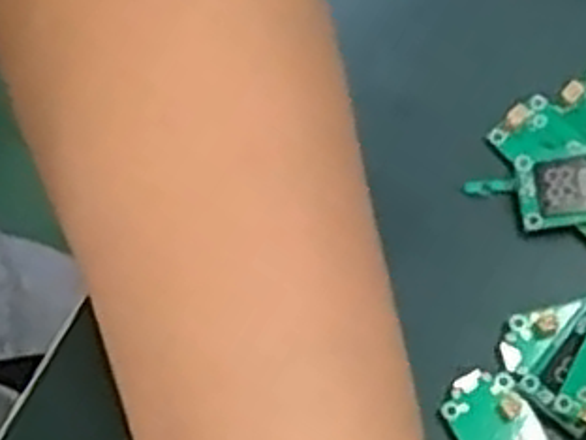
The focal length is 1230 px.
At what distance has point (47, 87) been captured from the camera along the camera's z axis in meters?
0.268

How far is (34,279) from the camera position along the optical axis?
495mm

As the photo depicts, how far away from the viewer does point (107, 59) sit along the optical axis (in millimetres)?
257

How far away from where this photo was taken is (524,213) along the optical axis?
1.001 ft

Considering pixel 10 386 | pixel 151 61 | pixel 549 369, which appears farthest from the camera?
pixel 10 386

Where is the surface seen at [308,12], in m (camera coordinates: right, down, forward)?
(0.004, -0.046, 0.272)

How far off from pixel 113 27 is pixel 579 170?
4.74 inches

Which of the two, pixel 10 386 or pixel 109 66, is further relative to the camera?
pixel 10 386

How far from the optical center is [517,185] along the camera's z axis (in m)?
0.310

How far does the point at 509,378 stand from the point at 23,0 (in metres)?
0.140

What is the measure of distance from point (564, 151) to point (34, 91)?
13.1cm

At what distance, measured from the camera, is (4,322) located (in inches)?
18.19

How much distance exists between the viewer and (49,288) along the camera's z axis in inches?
19.46

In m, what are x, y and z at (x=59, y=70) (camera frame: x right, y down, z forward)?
(-0.050, -0.032, 0.264)

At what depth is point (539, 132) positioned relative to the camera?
313 millimetres

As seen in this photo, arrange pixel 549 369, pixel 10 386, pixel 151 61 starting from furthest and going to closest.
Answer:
pixel 10 386 → pixel 549 369 → pixel 151 61

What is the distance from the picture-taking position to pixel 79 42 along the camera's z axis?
26.0cm

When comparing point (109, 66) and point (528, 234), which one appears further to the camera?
point (528, 234)

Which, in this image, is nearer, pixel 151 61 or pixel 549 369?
pixel 151 61

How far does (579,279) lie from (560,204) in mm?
20

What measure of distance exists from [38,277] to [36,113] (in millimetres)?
233

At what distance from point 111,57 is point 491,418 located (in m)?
0.120

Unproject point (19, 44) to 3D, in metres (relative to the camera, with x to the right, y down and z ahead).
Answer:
(-0.060, -0.039, 0.274)
